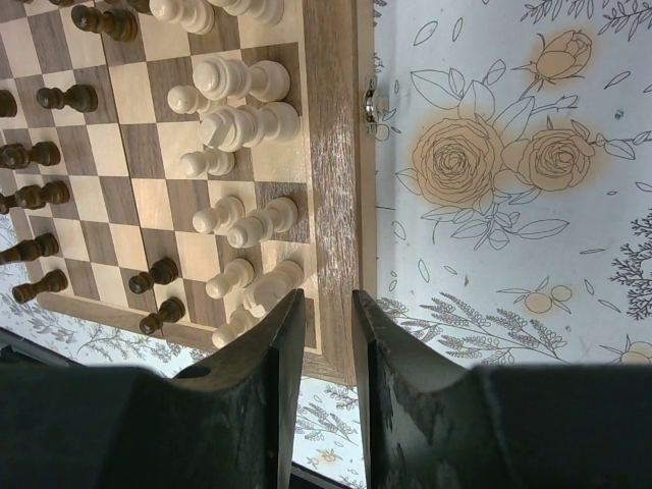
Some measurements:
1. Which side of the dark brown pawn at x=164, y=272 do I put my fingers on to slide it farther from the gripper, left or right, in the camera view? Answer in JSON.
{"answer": "right"}
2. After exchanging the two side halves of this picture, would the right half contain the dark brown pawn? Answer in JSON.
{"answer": "yes"}
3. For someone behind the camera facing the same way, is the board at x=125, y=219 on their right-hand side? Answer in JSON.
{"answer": "no"}
